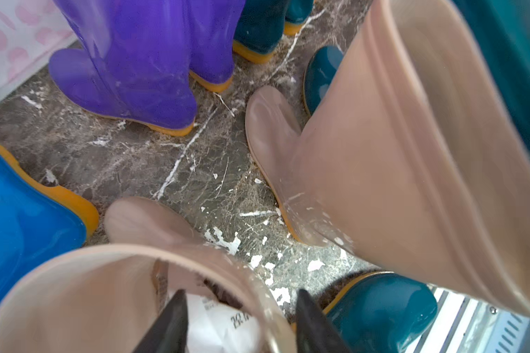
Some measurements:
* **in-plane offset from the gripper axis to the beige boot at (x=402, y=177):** right 8.7 cm, up 2.8 cm
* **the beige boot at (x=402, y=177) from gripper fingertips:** 10.3 cm
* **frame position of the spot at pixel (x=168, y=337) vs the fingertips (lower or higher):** lower
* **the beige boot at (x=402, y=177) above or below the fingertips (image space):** above
